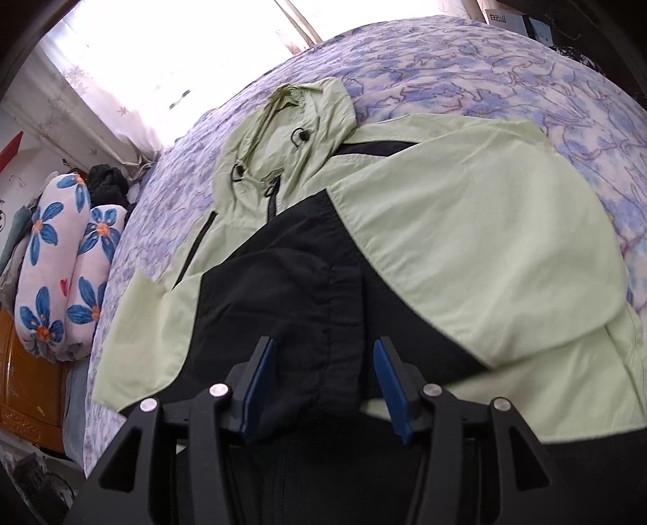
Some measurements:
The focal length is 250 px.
**Question:** I'd like the distance from the camera to the black sleeve cuff at (335, 323). Roughly is fine. Say it as you would aloud.
**Answer:** Seventeen centimetres

**Question:** How much distance separates the camera from the surface at (386, 78)? Roughly is fine. Say it as you would aloud.
**Answer:** Thirty-two centimetres

**Question:** Depth-wise, which is further back, the surface at (396, 366) or the surface at (423, 275)?
**Answer:** The surface at (423, 275)

**Question:** Estimate depth: the surface at (451, 202). Roughly is fine. Say it as you would aloud.
**Answer:** Seventeen centimetres

